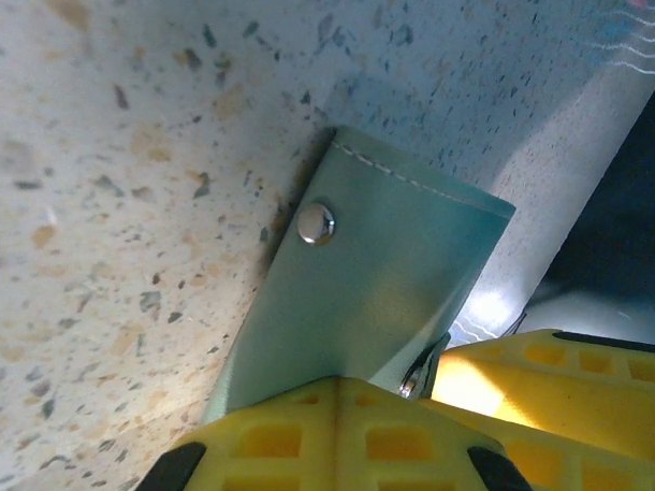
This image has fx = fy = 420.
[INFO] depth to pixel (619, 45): 21cm
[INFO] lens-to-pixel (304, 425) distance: 7cm
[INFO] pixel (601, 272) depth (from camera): 58cm
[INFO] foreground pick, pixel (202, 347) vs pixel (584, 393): pixel (202, 347)
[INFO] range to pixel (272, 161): 6cm
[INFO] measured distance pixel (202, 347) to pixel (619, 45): 25cm
